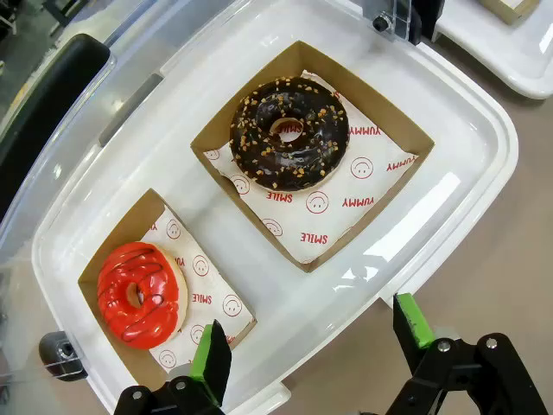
Q: The chocolate donut at <279, 164> — how wide is it in reality? [m]
A: 0.088
Q: What is the distance between the camera and the paper box at <300, 56>? [m]
A: 0.238
